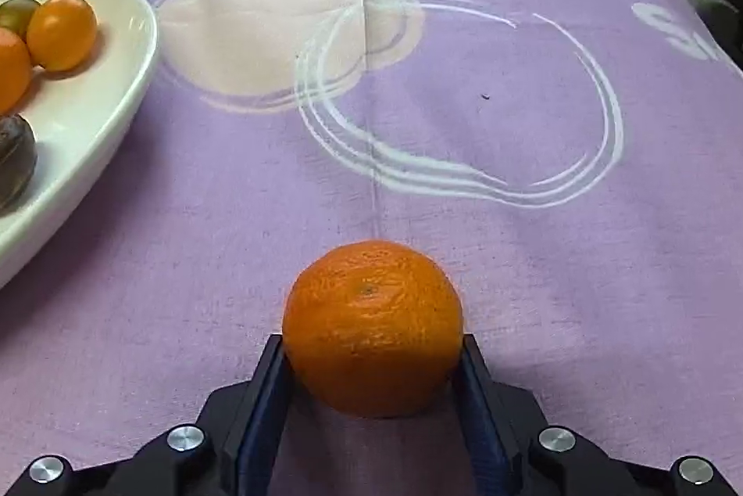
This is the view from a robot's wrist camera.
[request] How far does the camera sit from the plate @ x=98, y=140?
A) 3 centimetres B) 12 centimetres C) 6 centimetres D) 24 centimetres
[reply] B)
[request] Teleop here, how wide is the orange mandarin @ x=373, y=325 so I can set the jaws?
A) 4 centimetres B) 3 centimetres
[reply] A)
